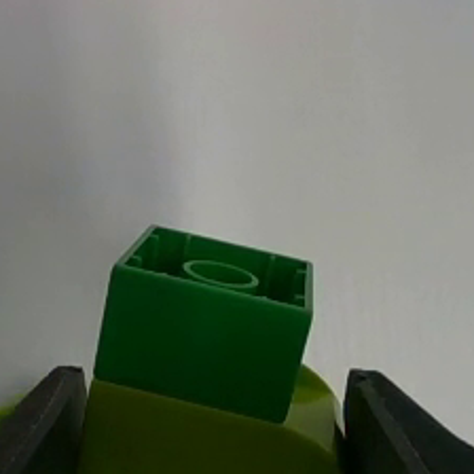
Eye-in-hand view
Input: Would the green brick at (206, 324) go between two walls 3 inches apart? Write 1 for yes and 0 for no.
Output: 1
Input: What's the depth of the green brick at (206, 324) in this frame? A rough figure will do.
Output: Approximately 5 inches.
